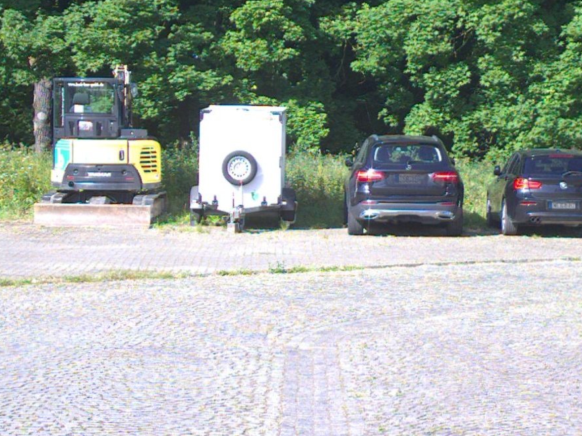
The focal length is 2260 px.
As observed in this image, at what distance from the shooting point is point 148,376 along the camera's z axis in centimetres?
1572

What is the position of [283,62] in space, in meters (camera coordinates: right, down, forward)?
(-0.17, -3.37, 49.02)

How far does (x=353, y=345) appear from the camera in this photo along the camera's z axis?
60.0 feet

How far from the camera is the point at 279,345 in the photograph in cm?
1824

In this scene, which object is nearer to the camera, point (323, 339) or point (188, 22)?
point (323, 339)

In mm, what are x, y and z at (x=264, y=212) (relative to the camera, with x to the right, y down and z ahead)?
(-437, -88, 37076)

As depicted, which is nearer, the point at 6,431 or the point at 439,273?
the point at 6,431

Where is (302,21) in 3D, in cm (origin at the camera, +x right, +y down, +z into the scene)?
(26, -426, 4920)

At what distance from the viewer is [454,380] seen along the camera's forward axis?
1543 centimetres

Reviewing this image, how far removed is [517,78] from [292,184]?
45.2 feet

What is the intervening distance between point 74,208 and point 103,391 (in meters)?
23.7

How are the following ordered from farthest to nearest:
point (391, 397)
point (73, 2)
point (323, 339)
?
point (73, 2), point (323, 339), point (391, 397)

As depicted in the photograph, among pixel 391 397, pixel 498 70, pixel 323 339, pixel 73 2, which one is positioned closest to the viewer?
pixel 391 397

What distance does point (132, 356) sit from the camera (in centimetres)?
1718

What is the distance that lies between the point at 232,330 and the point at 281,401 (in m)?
4.66

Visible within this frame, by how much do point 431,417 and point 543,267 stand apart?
16.3 metres

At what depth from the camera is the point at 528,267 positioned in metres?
29.3

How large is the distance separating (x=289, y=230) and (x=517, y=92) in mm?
14034

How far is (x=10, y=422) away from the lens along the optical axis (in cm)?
1291

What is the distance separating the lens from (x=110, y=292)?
24.2 metres

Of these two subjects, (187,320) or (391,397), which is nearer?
(391,397)

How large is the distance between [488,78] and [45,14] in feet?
32.3

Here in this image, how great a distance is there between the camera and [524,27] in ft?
166
